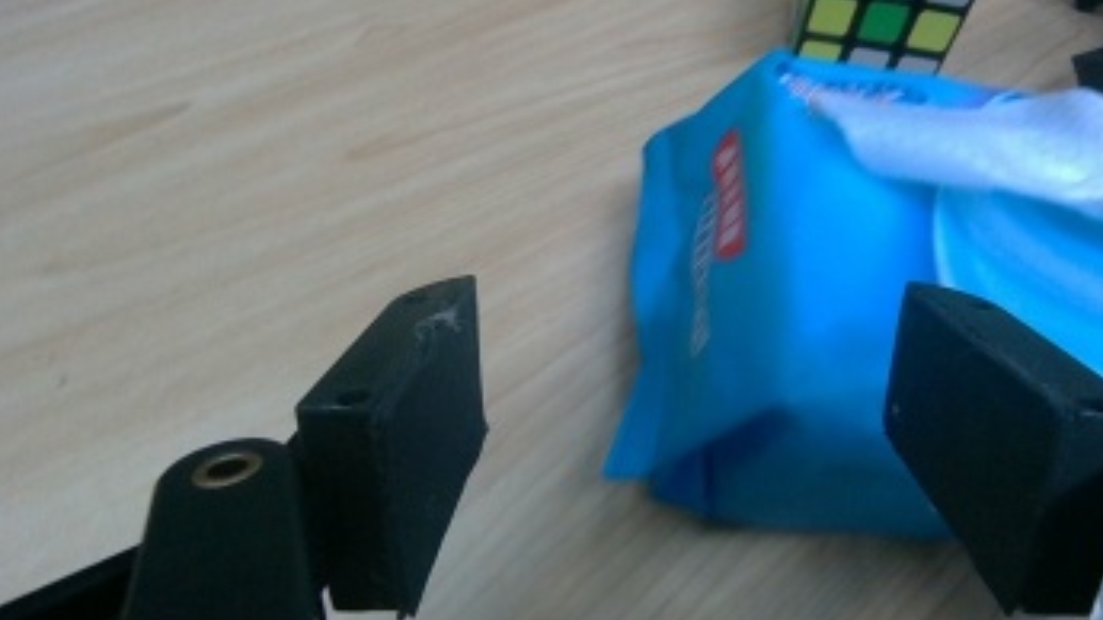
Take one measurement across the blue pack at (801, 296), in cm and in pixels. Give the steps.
Actual size: about 11.3 cm
Opposite edges: (771, 524), (832, 64)
Size in the image = sqrt((832 - 771)^2 + (524 - 64)^2) = 464 px
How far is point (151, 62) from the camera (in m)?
0.251
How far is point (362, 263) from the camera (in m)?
0.206
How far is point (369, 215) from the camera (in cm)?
21.7
